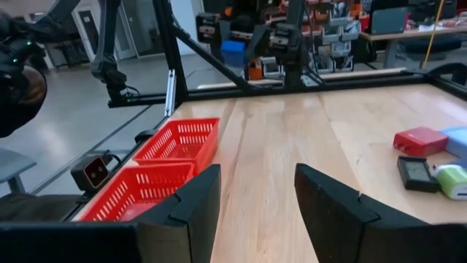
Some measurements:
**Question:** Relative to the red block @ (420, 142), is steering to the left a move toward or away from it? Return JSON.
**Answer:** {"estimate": "away from"}

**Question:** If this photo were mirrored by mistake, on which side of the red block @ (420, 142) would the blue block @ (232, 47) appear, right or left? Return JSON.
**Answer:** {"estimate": "right"}

